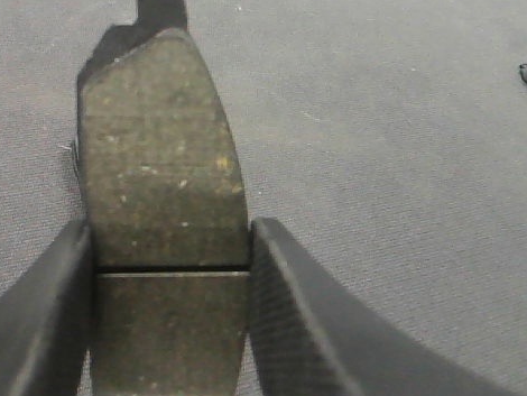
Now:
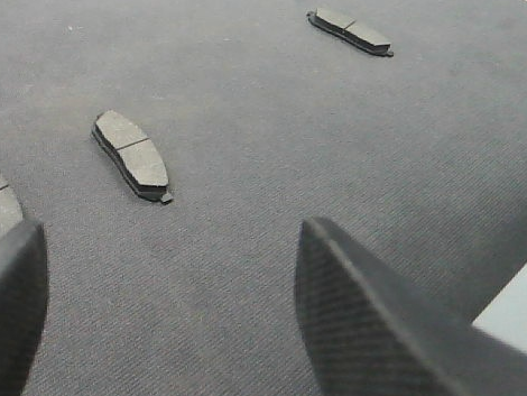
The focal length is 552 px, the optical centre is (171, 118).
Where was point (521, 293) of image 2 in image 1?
out of view
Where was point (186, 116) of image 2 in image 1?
[340, 150]
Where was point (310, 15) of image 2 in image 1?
[523, 67]
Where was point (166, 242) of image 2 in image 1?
hidden
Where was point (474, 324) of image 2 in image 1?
out of view
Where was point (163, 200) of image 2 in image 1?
hidden
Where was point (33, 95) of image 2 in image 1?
hidden
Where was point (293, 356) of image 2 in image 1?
out of view
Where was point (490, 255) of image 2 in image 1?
out of view
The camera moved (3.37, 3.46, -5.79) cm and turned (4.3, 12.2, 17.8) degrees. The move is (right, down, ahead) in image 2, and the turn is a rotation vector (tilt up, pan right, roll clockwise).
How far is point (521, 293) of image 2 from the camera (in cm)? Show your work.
In image 1: out of view, so can't triangulate
Depth by eye ≈ 42.4 cm
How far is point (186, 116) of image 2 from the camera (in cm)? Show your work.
In image 1: (340, 150)
Lens distortion: small
With the camera's turn undone = (340, 150) rotated by (-4.3, -12.2, -17.8) degrees = (228, 155)
Shift in x = 228 − 186 = 42 px
Pixels from centre = 228 − 171 = 57 px
Depth = (focal length × move right − pixels from centre × move ahead) / shift = (552 × 3.37 − 57 × (-5.79)) / 42 = (1860.24 − (-330.03)) / 42 = 2190.27 / 42 = 52.1 cm
